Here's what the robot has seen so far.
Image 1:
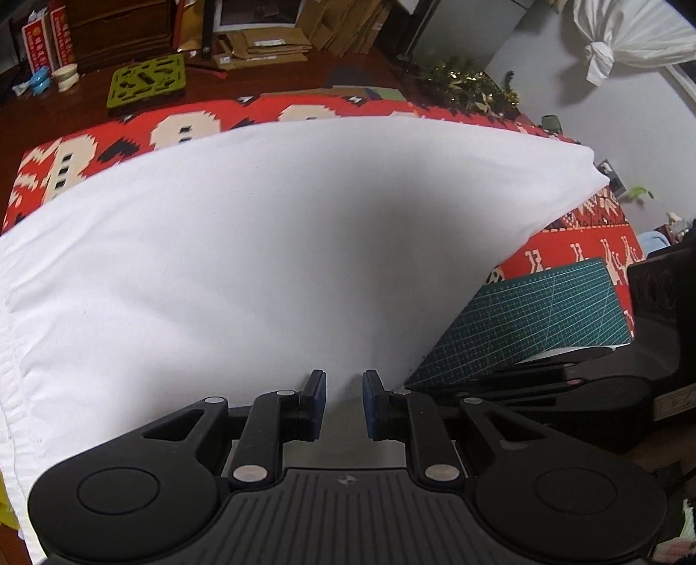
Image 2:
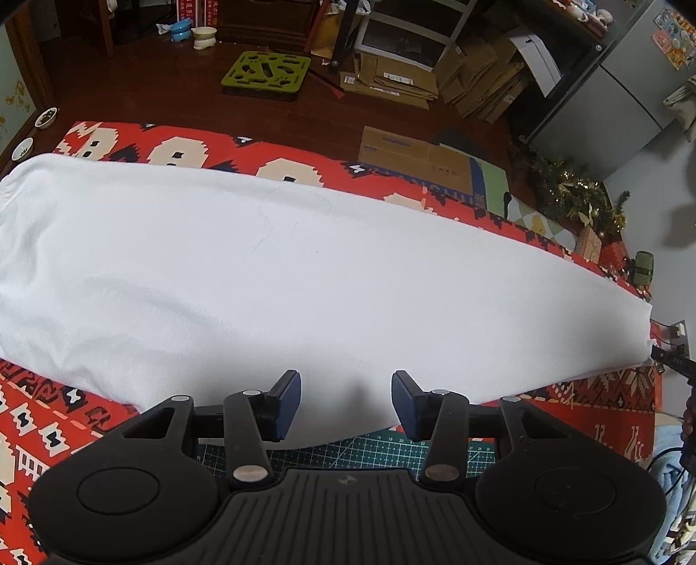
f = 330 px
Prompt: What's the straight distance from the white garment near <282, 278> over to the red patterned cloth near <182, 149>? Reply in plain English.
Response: Around 19.8 cm.

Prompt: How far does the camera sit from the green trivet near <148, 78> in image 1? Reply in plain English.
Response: Its depth is about 86.4 cm.

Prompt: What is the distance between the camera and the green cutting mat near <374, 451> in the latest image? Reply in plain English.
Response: 23.4 cm, roughly.

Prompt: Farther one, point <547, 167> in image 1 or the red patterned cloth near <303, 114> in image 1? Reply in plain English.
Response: I think point <547, 167> in image 1.

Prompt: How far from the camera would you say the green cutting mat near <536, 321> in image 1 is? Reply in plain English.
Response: Close to 28.6 cm.

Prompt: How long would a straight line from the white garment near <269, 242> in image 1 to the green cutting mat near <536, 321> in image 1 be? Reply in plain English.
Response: roughly 26.1 cm

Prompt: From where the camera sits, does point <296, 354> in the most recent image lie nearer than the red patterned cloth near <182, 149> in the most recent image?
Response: Yes

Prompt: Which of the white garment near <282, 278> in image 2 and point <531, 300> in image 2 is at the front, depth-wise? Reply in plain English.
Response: Pretty sure it's the white garment near <282, 278> in image 2.

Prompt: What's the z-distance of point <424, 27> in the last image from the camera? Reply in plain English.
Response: Roughly 121.7 cm from the viewpoint.

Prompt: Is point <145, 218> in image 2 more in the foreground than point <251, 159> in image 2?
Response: Yes

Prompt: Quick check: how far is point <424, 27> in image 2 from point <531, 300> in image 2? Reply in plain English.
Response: Straight line: 158.6 cm.

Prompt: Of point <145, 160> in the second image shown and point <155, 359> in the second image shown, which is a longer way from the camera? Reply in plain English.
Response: That's point <145, 160> in the second image shown.

